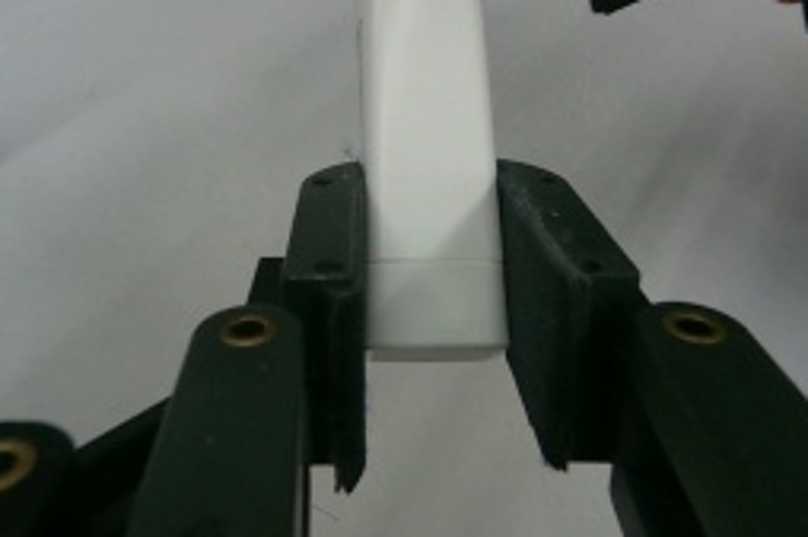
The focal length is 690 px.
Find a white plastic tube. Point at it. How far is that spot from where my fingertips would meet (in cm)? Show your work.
Where the fingertips would meet: at (430, 217), depth ≈ 11.4 cm
White plastic tube: at (424, 93), depth ≈ 9.4 cm
Forward = object depth - fingertip depth = 9.4 - 11.4 = -2.0 cm
Right of the fingertips ≈ -0.2 cm
Down from the fingertips ≈ -1.8 cm
Distance = √(forward² + right² + down²) = √((-2.0)² + (-0.2)² + (-1.8)²) = 2.7 cm
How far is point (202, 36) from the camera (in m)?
0.256
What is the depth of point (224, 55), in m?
0.251
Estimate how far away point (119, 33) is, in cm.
25.0
